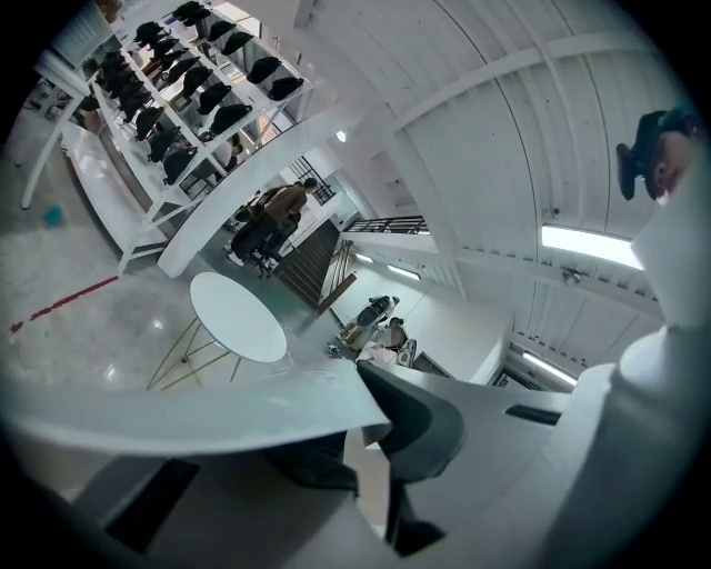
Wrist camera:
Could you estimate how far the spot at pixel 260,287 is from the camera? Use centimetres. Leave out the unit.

220.3

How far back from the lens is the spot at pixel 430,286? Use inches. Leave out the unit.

153.7

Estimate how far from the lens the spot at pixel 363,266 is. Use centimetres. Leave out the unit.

634.6

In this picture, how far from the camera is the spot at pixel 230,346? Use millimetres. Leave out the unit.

483

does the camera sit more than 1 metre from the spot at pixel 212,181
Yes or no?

yes

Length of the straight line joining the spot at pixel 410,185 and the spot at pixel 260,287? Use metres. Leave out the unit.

2.435

